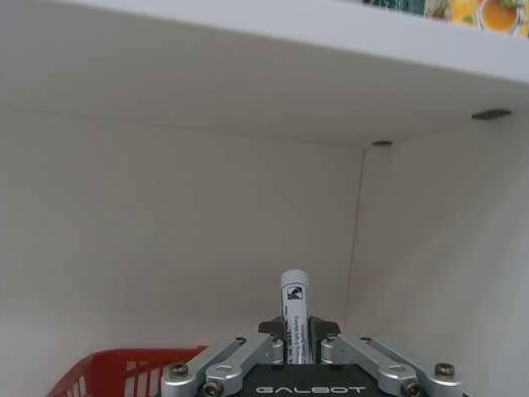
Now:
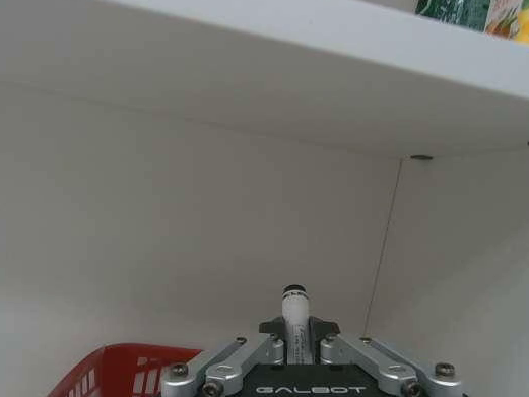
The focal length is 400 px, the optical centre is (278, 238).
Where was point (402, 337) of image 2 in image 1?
[380, 314]
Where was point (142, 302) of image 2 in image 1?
[126, 307]
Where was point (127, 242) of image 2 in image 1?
[106, 249]
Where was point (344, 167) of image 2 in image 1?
[312, 159]
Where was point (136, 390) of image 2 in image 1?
[128, 395]
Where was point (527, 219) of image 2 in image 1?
[479, 186]
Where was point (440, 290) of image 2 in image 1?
[410, 264]
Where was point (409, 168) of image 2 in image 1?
[372, 155]
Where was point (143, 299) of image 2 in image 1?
[127, 304]
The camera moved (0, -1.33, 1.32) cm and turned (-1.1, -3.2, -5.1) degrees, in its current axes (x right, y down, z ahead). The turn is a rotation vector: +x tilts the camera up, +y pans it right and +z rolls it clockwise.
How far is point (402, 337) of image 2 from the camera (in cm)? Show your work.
Match in image 1: (380, 314)
Lens distortion: small
Without the rotation = (380, 314) rotated by (1.1, 3.2, 5.1) degrees = (397, 317)
Disparity in y = 317 − 337 = -20 px
Pixels from centre = 317 − 238 = 79 px
Depth = (focal length × move down − pixels from centre × move ahead) ÷ disparity = (400 × (-1.33) − 79 × 1.32) ÷ (-20) = (-532 − 104.28) ÷ (-20) = -636.28 ÷ (-20) = 31.8 cm
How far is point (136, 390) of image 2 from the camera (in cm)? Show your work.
Match in image 1: (128, 395)
Lens distortion: small
Without the rotation = (128, 395) rotated by (1.1, 3.2, 5.1) degrees = (141, 371)
Disparity in y = 371 − 390 = -19 px
Pixels from centre = 371 − 238 = 133 px
Depth = (focal length × move down − pixels from centre × move ahead) ÷ disparity = (400 × (-1.33) − 133 × 1.32) ÷ (-19) = (-532 − 175.56) ÷ (-19) = -707.56 ÷ (-19) = 37.2 cm
